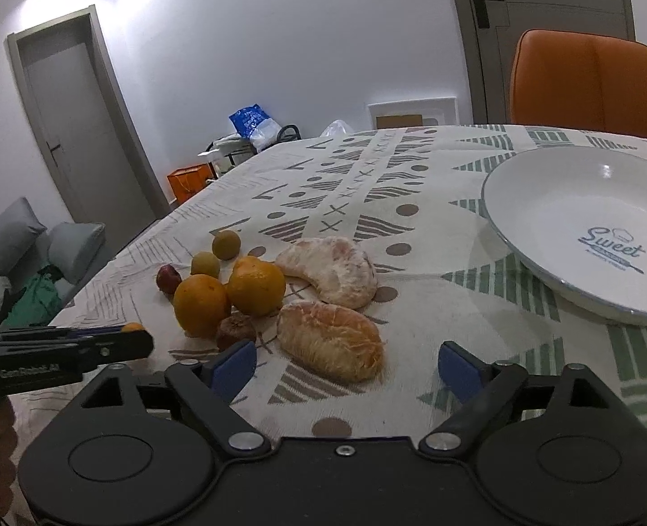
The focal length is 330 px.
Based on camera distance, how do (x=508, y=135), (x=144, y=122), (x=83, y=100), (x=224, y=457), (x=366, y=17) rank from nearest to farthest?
1. (x=224, y=457)
2. (x=508, y=135)
3. (x=366, y=17)
4. (x=83, y=100)
5. (x=144, y=122)

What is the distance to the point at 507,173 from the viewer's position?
8.69 inches

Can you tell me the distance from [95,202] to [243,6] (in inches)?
69.54

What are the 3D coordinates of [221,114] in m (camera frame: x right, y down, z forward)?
(-0.699, -0.996, 2.043)

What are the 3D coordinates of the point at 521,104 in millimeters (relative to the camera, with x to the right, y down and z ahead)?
(360, -297, 490)

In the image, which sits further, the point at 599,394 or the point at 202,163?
the point at 202,163

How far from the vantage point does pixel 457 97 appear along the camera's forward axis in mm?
1397

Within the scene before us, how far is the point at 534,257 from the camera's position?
176 mm

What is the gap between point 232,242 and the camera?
292 millimetres

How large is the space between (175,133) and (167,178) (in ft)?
1.387

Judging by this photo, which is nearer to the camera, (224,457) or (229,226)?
(224,457)

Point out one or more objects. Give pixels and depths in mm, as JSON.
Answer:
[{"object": "peeled orange segment", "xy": [332, 338], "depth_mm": 172}]

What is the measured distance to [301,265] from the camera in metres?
0.240

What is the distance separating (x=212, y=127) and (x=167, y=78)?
560 mm

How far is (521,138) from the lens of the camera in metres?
0.343

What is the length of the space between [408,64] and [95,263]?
1790mm

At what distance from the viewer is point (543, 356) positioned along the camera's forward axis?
0.444ft

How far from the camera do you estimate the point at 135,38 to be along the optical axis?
1.862 m
